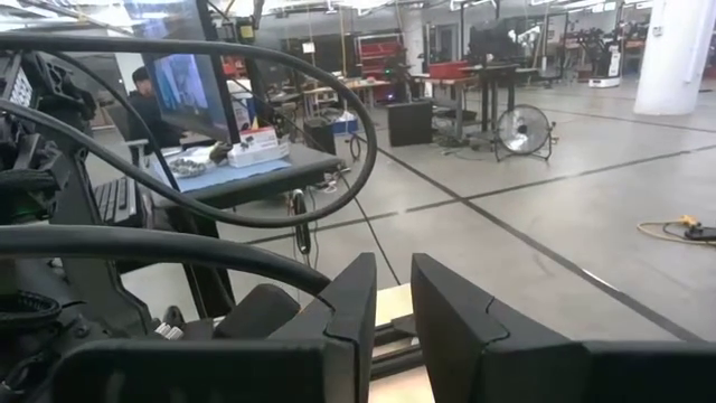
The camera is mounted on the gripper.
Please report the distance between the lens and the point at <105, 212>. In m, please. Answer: About 0.882 metres
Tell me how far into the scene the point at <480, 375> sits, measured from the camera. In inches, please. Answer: About 2.4 inches
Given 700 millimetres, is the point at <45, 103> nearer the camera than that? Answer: Yes
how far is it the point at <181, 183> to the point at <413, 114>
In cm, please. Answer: About 388.3 centimetres
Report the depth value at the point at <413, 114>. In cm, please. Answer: About 440.9 centimetres
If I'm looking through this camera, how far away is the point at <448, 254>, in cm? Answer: About 231.8 centimetres
